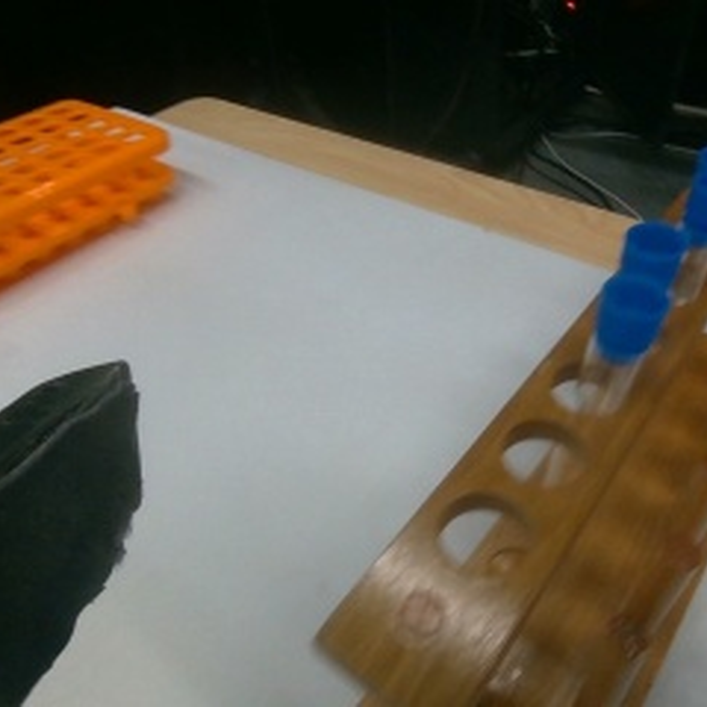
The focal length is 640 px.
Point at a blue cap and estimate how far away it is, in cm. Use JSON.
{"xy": [631, 296], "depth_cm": 15.9}
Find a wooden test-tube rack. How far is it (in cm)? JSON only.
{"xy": [531, 593], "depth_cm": 14.3}
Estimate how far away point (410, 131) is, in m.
1.572
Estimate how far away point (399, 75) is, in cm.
149.3
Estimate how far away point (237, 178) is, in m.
0.480
